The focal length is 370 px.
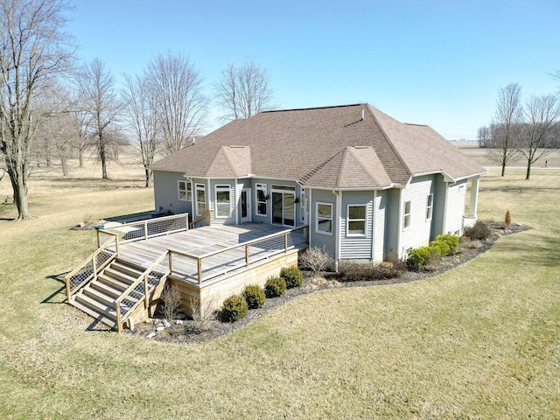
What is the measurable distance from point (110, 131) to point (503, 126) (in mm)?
51011

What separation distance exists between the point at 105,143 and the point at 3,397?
151 feet

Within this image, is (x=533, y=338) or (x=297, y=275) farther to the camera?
(x=297, y=275)

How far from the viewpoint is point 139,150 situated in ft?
157

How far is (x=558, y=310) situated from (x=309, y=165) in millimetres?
10774

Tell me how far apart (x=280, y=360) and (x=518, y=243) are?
52.2 ft

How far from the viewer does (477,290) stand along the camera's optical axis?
1291 centimetres

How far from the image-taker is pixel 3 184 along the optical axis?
44.3 meters

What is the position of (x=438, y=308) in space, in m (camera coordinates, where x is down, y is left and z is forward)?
(3.12, -5.03, 11.59)

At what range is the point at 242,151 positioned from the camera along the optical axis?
20.5 meters

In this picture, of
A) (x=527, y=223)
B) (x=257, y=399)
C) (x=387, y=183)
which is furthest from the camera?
(x=527, y=223)

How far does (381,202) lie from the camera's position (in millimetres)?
14766

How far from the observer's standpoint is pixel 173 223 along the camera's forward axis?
18.0 meters

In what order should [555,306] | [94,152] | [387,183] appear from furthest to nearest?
[94,152] > [387,183] > [555,306]

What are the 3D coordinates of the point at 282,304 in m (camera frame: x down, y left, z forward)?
(3.14, -0.07, 12.09)

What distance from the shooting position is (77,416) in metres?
7.04

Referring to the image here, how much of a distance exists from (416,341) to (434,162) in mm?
10470

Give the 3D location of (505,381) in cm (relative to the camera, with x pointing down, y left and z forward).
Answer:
(374, -490, 796)

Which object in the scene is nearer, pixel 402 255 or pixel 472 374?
pixel 472 374

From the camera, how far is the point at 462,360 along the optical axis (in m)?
8.80

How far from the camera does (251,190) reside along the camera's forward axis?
19312mm

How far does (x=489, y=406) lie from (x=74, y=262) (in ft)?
52.6
